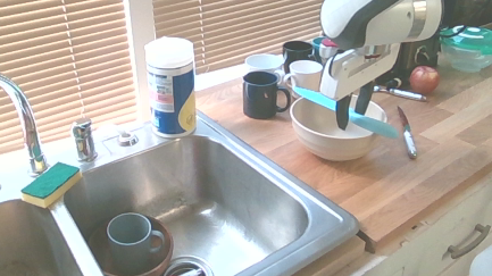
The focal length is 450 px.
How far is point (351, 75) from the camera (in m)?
0.805
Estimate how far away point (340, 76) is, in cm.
78.0
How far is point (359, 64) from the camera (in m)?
0.807
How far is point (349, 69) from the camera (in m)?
0.796
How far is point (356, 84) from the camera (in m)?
0.827
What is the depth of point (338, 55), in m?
0.774
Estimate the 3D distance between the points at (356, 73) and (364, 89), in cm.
10.4
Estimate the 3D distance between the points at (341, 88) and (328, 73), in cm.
4.0
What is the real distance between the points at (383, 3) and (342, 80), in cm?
23.3
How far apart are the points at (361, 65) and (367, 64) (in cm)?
2.0
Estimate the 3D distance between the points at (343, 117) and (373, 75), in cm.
9.7
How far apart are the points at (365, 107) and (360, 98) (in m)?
0.020
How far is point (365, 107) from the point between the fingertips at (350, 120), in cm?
4.0
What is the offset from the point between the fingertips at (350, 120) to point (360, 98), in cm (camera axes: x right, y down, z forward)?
2.1, -4.6, 0.1
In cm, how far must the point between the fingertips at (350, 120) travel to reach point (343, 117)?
5.8
